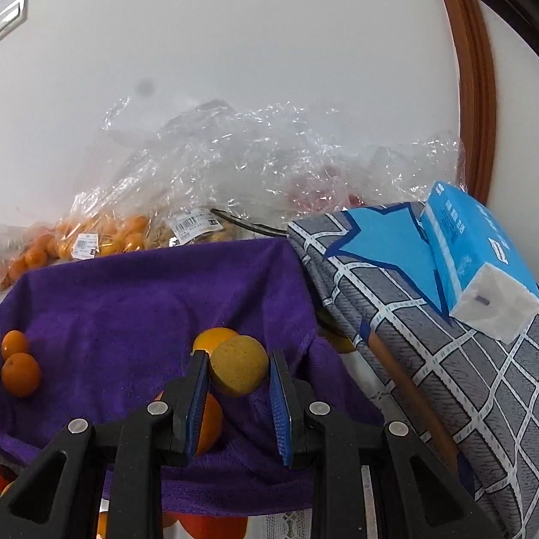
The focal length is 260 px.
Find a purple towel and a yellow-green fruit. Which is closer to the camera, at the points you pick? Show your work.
Purple towel: at (110, 327), depth ≈ 21.7 cm
Yellow-green fruit: at (239, 362), depth ≈ 10.0 cm
Depths: 10.0 < 21.7
Closer to the camera: yellow-green fruit
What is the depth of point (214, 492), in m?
0.089
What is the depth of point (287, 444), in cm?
7.1
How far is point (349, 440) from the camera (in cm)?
6.2
